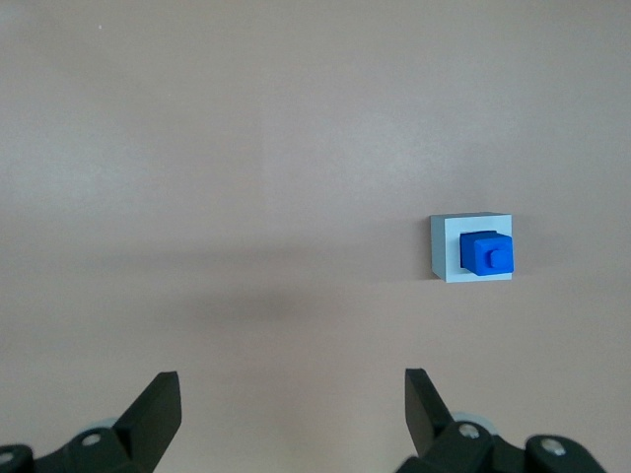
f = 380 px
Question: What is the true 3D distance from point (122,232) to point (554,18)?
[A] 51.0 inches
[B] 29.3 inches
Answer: B

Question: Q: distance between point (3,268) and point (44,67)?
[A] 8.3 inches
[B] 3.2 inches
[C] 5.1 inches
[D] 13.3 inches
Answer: D

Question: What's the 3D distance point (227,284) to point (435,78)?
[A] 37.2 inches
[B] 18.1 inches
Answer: B

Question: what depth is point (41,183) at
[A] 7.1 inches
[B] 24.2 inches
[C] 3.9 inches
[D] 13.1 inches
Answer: B

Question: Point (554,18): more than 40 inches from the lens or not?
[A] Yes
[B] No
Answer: B

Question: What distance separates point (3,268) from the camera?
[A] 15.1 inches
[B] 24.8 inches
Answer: B

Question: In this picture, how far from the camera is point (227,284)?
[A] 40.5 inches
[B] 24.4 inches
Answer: B

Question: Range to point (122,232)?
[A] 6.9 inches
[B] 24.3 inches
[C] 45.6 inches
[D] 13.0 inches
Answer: B

